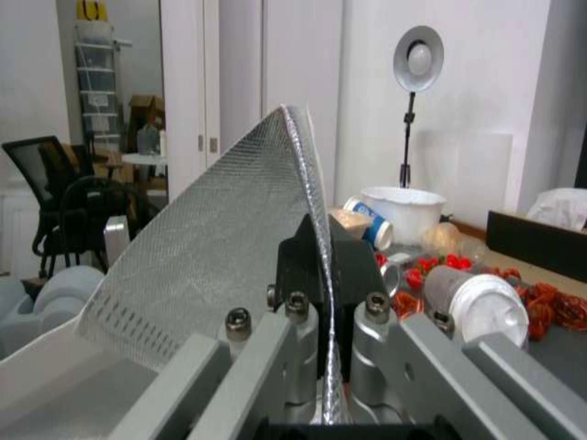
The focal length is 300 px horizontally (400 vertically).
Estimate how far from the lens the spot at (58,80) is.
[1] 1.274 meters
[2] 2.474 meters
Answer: [2] 2.474 meters
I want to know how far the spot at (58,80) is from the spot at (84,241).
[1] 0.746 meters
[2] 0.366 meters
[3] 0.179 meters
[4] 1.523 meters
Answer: [4] 1.523 meters
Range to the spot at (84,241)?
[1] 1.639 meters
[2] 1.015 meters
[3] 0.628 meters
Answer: [1] 1.639 meters
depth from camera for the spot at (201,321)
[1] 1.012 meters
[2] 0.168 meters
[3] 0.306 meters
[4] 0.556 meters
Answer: [2] 0.168 meters
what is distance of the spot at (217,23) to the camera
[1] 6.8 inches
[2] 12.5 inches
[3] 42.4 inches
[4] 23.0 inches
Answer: [3] 42.4 inches
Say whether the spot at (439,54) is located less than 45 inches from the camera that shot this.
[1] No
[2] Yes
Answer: [2] Yes
